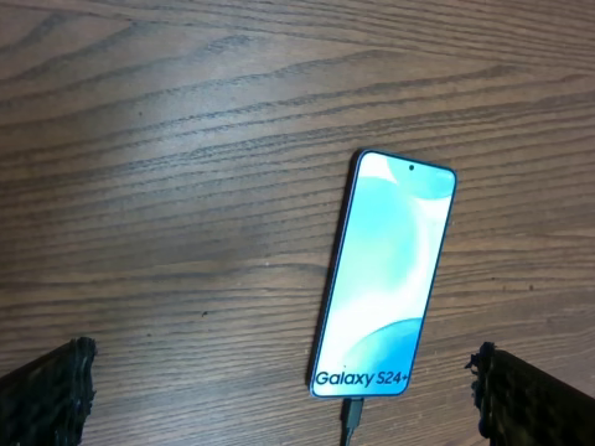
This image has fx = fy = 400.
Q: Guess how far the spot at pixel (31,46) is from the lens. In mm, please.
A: 173 mm
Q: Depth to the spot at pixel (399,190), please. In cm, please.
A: 24.8 cm
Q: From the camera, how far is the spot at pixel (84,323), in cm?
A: 20.2 cm
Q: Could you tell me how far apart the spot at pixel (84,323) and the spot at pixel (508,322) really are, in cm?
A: 30.0 cm
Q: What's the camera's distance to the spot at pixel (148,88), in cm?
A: 19.4 cm
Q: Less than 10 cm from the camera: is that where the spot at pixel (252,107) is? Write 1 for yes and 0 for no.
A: 0
